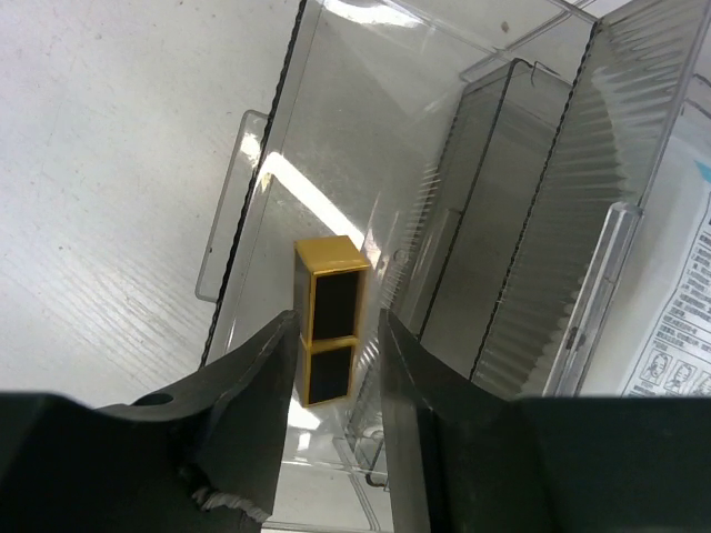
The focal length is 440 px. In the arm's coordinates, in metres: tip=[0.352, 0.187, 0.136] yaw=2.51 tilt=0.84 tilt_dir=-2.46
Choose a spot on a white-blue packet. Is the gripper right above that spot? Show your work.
White-blue packet: at (678, 322)
Going straight down, the gripper lands at: (323, 309)
Offset right in the picture ≈ 0.110 m
Offset up in the picture ≈ 0.001 m
Picture right, in the arm's axes = (cos(yaw), sin(yaw)) = (cos(2.51), sin(2.51)) = (-0.807, 0.590)
Picture up, in the arm's axes = (-sin(yaw), cos(yaw)) = (-0.590, -0.807)
Move = offset right × picture right + offset up × picture up = 0.110 × (-0.807, 0.590) + 0.001 × (-0.590, -0.807) = (-0.089, 0.064) m
New position = tip + move = (0.352, 0.187) + (-0.089, 0.064) = (0.263, 0.251) m
Length of the move = √((-0.089)² + 0.064²) = 0.110 m
Lined up (within 0.02 m)? 0.110 ≥ 0.02, so no
